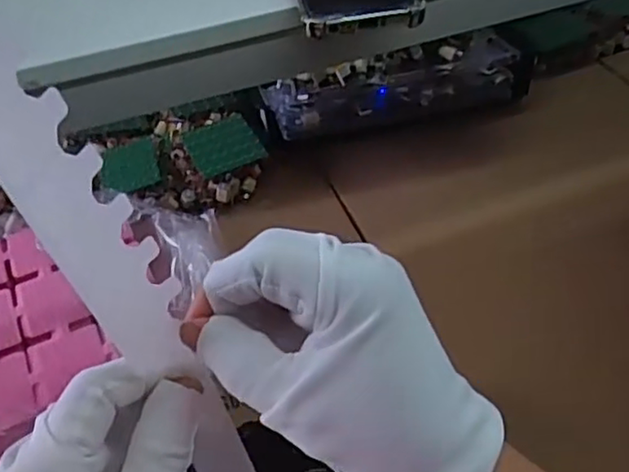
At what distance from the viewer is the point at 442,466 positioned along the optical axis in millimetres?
217

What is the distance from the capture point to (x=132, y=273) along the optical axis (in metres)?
0.214

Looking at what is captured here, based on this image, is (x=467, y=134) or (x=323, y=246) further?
(x=467, y=134)

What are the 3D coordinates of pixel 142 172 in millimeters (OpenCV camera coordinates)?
(-261, -96, 963)

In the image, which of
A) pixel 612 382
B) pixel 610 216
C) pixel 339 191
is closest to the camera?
pixel 612 382

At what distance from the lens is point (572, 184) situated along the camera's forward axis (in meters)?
0.967

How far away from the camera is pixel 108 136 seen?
1.068 m

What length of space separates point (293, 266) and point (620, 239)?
2.587ft

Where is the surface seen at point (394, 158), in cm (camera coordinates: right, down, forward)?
(13.0, -12.6, 102.3)

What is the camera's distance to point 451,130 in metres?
1.029

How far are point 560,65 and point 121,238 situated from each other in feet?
4.253

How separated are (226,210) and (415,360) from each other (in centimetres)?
77.9

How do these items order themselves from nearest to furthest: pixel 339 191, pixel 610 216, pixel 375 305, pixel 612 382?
pixel 375 305 < pixel 612 382 < pixel 610 216 < pixel 339 191

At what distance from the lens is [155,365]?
0.790 ft

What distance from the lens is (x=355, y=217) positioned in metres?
0.975

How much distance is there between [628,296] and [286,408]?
0.745m

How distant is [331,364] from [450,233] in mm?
769

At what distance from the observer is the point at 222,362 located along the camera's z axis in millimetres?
228

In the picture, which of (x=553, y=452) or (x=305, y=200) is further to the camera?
(x=305, y=200)

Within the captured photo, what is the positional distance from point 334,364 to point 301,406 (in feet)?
0.060

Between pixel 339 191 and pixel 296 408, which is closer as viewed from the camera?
pixel 296 408

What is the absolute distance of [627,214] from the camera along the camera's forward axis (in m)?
0.891

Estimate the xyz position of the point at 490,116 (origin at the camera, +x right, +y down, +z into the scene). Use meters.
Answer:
(0.287, -0.194, 1.031)
